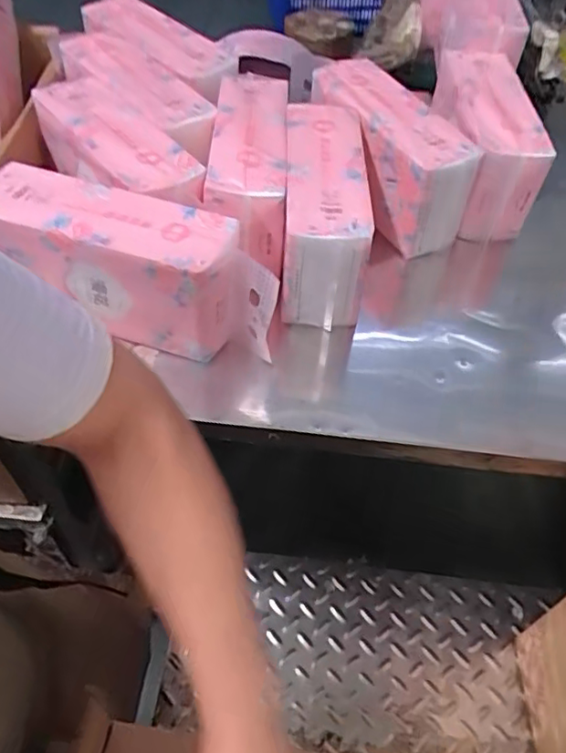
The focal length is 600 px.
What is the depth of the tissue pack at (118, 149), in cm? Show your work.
Edge pixels: (37, 120), (204, 168)
Physical size ≈ 19.2 cm
Apparent size = √((204 − 37)² + (168 − 120)²) = 174 px
Depth = focal length × physical size / apparent size = 600 × 19.2 / 174 = 66.2 cm
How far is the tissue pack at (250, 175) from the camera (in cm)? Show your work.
Edge pixels: (260, 76), (252, 259)
Physical size ≈ 21.5 cm
Apparent size = √((260 − 252)² + (259 − 76)²) = 183 px
Depth = focal length × physical size / apparent size = 600 × 21.5 / 183 = 70.5 cm
